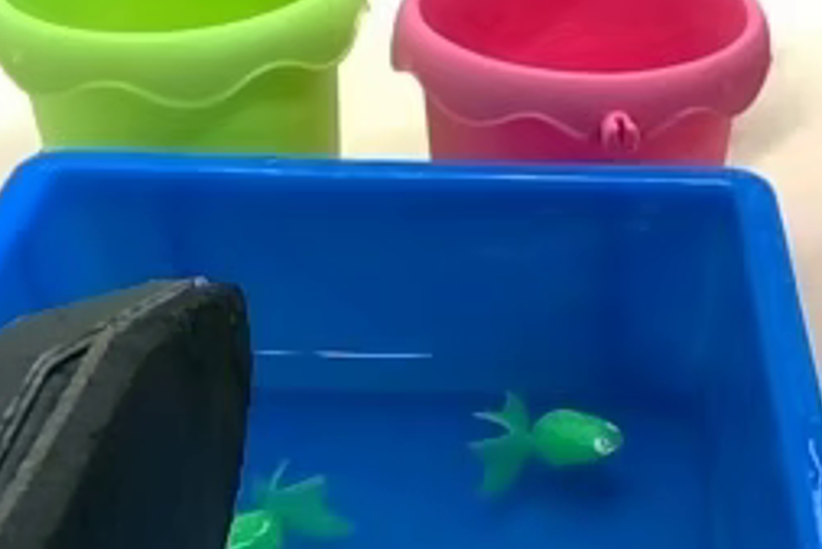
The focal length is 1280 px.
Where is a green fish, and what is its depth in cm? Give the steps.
Pixel: (570, 436)
Edge pixels: (476, 452), (591, 415)
Span in the image = sqrt((591 - 476)^2 + (452 - 415)^2) = 121 px
True span ≈ 3.2 cm
Depth = focal length * true span / span in the image = 1280 * 3.2 / 121 = 33.9 cm
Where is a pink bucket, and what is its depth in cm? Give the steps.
Pixel: (599, 86)
Edge pixels: (394, 49), (768, 55)
Span in the image = sqrt((768 - 394)^2 + (55 - 49)^2) = 374 px
True span ≈ 10.8 cm
Depth = focal length * true span / span in the image = 1280 * 10.8 / 374 = 37.0 cm
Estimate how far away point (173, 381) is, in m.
0.08
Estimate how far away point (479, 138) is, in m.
0.36
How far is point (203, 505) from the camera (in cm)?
8.5
